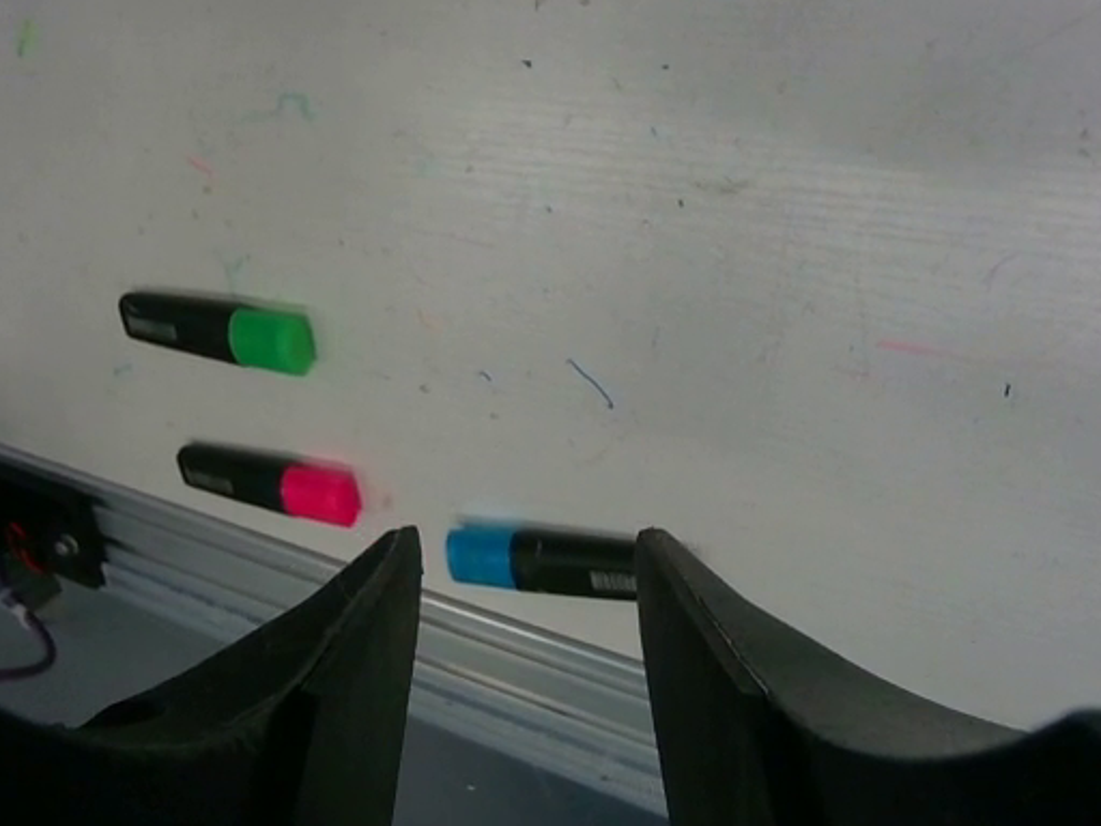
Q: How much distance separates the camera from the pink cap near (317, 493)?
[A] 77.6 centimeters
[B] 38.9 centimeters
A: B
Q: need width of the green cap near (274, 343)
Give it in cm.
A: 2.4 centimeters
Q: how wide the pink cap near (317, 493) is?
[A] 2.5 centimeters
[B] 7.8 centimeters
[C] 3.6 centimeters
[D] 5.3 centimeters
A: A
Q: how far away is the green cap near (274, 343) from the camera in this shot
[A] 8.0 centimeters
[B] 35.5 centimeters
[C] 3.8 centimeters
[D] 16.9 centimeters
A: B
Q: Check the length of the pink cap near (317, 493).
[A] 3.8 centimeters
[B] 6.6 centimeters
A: A
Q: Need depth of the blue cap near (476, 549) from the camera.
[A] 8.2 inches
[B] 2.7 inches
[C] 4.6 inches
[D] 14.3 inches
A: D
